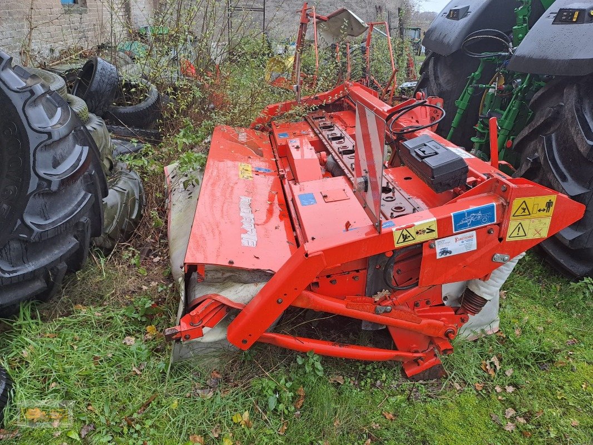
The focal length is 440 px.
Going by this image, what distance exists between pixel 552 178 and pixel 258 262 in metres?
1.53

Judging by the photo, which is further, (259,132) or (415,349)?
(259,132)

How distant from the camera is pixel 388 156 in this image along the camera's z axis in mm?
3041

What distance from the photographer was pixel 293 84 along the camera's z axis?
4.31m

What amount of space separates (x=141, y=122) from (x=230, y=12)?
4.58ft

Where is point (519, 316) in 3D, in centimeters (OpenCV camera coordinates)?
(122, 51, 242)

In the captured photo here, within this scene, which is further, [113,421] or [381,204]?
[381,204]

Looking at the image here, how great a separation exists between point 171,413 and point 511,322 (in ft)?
5.82

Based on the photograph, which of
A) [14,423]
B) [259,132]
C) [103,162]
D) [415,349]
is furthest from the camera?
[259,132]

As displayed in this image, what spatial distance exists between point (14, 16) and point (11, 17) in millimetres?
50

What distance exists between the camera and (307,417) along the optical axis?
6.06ft

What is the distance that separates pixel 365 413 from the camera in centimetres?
188

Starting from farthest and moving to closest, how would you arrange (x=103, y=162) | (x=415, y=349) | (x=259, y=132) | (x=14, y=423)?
(x=259, y=132), (x=103, y=162), (x=415, y=349), (x=14, y=423)

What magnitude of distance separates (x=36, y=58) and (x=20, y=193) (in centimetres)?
466

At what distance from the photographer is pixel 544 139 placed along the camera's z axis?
2312 millimetres

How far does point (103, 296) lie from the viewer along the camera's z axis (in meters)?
2.31

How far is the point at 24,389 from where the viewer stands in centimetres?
180

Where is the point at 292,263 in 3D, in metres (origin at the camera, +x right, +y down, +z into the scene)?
(-0.01, 0.16, 1.66)

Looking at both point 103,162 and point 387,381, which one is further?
point 103,162

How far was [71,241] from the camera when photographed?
1.91 meters

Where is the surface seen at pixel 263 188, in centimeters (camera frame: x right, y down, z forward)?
(-18, -19, 252)

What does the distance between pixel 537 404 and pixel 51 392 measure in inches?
82.4

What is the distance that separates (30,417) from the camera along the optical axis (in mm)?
1713
